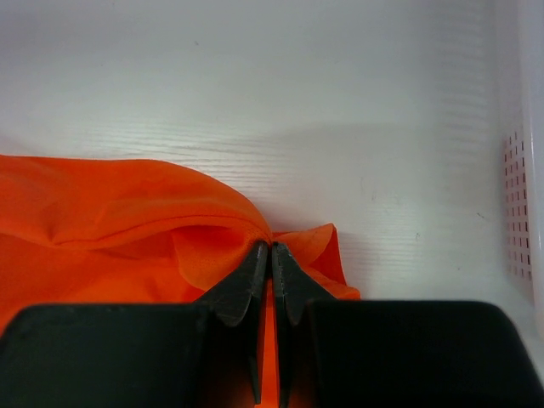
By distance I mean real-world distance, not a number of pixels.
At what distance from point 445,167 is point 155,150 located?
0.844 ft

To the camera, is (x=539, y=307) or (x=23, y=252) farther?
(x=23, y=252)

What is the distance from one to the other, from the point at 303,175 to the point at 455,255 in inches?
5.57

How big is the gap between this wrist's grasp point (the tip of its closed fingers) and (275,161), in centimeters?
16.0

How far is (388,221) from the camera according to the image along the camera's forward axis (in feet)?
0.922

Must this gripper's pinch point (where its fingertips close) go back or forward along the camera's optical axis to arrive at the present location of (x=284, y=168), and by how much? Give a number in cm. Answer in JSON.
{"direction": "forward", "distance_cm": 14.7}

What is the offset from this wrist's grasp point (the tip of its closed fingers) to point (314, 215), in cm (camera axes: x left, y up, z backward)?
(-3.9, 1.0, -14.1)

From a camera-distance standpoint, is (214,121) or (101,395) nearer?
(101,395)

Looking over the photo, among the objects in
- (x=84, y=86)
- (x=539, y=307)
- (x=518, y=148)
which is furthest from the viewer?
(x=84, y=86)

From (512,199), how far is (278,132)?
189mm

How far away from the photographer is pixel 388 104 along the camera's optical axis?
0.944ft

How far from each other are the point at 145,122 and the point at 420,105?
0.249m

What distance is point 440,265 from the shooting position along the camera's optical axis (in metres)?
0.273

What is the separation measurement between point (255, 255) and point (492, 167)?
0.807ft

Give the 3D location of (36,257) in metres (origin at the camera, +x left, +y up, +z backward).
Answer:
(0.199, -0.047, -0.284)

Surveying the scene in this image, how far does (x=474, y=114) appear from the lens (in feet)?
0.910

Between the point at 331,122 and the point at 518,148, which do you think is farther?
the point at 331,122

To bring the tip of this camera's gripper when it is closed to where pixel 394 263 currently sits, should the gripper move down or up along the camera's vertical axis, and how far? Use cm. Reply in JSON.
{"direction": "down", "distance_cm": 3.0}

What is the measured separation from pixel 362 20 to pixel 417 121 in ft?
0.341

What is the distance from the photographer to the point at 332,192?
0.289 meters

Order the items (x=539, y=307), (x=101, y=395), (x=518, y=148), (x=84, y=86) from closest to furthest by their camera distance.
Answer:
(x=101, y=395), (x=539, y=307), (x=518, y=148), (x=84, y=86)

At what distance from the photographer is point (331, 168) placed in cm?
29.1

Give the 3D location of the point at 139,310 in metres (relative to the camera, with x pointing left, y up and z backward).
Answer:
(0.013, -0.011, -0.035)

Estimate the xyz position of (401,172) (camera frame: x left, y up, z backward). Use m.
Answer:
(-0.112, 0.026, -0.282)

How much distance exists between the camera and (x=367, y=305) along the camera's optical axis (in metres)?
0.033

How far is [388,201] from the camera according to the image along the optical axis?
28.2cm

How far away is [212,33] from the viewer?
31.5 centimetres
